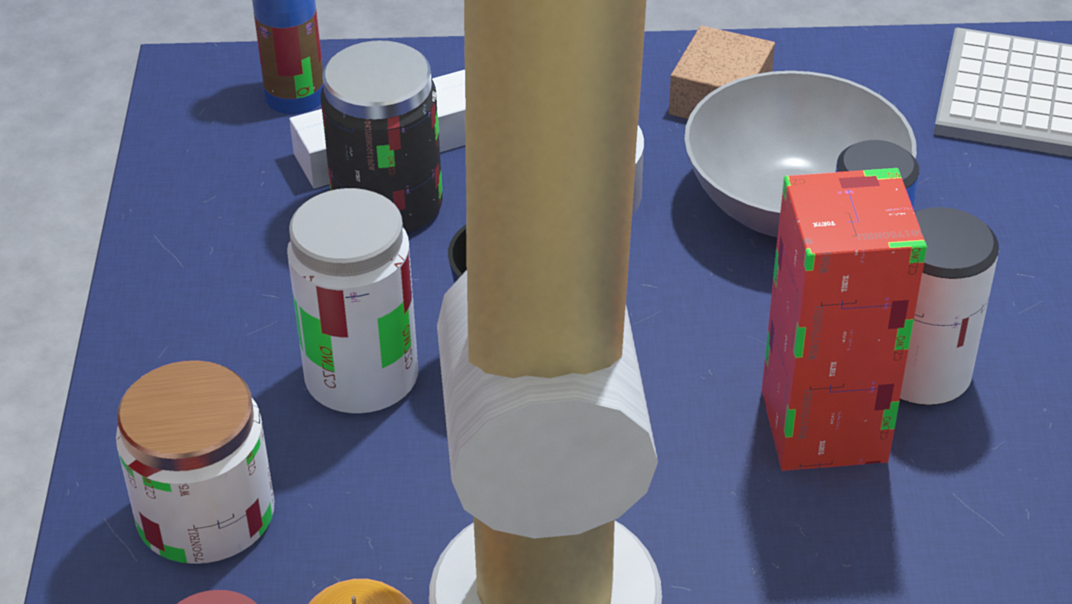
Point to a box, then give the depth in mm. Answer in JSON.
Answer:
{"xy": [841, 316], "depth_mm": 1108}

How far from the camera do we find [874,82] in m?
1.495

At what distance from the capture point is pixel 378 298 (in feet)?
3.832

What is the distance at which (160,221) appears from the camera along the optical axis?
4.531 feet

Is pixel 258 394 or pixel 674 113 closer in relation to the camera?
pixel 258 394

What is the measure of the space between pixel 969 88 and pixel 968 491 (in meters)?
0.404

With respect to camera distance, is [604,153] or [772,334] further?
[772,334]

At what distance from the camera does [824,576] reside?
1.138 metres

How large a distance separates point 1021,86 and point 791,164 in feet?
0.660

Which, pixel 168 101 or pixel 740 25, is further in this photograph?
pixel 740 25

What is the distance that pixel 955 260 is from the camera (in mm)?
1161

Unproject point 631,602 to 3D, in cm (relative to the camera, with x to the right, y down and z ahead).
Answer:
(5.5, 17.3, 108.1)

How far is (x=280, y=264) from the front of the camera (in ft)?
4.414

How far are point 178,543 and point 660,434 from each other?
0.316 m

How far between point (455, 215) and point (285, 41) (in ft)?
0.630

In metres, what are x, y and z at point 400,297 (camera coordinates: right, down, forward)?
(-0.085, -0.003, 1.185)

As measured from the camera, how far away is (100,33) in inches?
123.15

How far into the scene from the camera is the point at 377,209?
46.32 inches

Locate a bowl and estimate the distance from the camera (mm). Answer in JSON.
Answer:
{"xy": [781, 137], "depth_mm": 1419}
